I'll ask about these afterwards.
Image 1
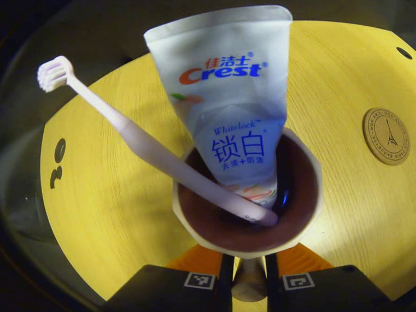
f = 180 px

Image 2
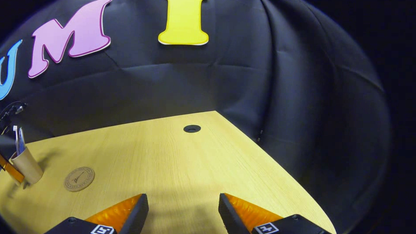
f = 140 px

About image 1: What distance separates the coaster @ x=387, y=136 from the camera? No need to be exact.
14 cm
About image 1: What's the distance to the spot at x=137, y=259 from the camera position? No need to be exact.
18 cm
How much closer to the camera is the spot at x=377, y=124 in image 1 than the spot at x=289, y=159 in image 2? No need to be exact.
34 cm
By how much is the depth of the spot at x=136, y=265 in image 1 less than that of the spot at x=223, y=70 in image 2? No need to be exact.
31 cm
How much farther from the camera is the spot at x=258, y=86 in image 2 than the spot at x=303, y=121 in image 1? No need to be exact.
36 cm
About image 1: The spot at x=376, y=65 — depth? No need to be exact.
16 cm
